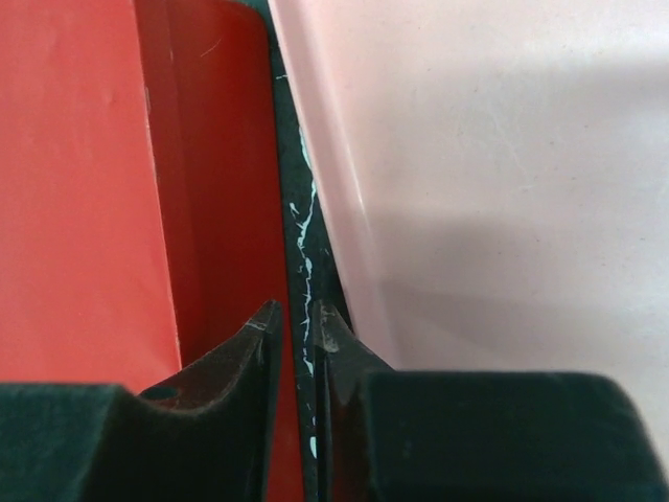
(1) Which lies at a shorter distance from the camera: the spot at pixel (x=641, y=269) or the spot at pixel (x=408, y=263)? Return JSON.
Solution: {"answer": "spot at pixel (x=641, y=269)"}
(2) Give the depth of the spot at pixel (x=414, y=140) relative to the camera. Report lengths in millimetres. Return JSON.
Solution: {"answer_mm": 146}
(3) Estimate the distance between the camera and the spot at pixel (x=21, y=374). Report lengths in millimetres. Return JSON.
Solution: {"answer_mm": 169}
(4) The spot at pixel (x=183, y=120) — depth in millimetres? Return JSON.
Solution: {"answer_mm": 127}
